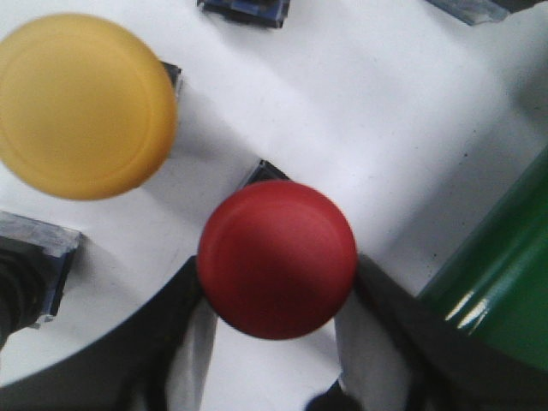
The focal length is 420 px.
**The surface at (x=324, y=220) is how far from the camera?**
100mm

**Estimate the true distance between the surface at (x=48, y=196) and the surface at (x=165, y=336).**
109mm

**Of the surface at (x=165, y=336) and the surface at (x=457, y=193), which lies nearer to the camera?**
the surface at (x=165, y=336)

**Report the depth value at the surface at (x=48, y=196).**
160mm

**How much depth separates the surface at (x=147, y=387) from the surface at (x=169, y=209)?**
103mm

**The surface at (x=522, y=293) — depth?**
120mm

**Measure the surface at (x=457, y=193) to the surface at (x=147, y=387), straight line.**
162mm

